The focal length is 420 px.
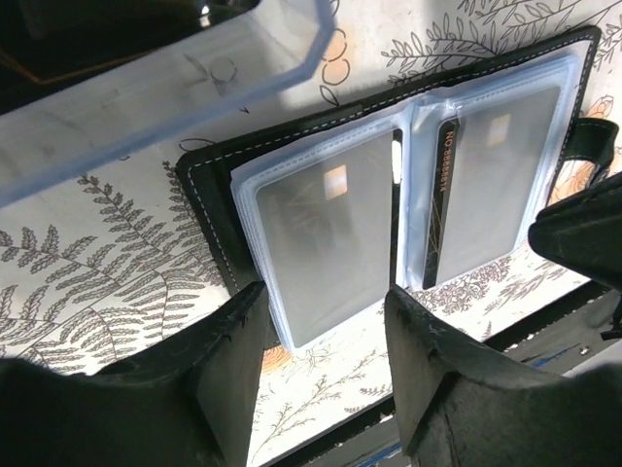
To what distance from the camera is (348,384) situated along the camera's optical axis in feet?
0.81

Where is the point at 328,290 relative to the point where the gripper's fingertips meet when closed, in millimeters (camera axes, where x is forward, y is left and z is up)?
(19, -2, -3)

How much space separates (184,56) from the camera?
0.353 feet

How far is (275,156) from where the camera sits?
12.7cm

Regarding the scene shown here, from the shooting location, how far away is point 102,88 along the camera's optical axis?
105 mm

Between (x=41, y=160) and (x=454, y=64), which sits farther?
(x=454, y=64)

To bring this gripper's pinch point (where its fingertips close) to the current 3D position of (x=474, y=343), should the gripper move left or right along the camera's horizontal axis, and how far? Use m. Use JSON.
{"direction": "right", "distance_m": 0.030}

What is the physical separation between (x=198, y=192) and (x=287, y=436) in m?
0.19

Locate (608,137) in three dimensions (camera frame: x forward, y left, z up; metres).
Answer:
(0.175, -0.130, 0.042)

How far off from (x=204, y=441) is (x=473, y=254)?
0.514ft

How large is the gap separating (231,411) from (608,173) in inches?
8.83

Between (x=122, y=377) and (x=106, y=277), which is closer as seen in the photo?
(x=122, y=377)

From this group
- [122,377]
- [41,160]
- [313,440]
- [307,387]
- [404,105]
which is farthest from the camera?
[313,440]

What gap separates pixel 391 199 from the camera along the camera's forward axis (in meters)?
0.15

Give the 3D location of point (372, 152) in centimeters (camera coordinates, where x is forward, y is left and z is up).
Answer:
(13.8, -2.1, 2.7)

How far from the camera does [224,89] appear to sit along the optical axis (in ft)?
0.38

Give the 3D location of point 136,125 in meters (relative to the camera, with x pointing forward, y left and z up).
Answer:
(0.114, 0.047, 0.029)

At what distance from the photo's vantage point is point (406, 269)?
18.6 centimetres

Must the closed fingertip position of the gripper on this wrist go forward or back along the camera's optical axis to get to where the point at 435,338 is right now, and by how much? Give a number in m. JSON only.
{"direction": "back", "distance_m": 0.058}

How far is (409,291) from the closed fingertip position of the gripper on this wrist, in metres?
0.07

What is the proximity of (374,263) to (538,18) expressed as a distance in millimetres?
105

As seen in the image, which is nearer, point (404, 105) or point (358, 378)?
point (404, 105)

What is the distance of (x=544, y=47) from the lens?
14.5 cm

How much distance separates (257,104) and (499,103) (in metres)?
0.09

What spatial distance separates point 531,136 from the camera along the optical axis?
16.1cm

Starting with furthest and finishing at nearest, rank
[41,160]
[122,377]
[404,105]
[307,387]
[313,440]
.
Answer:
1. [313,440]
2. [307,387]
3. [404,105]
4. [41,160]
5. [122,377]

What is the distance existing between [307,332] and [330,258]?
38 mm
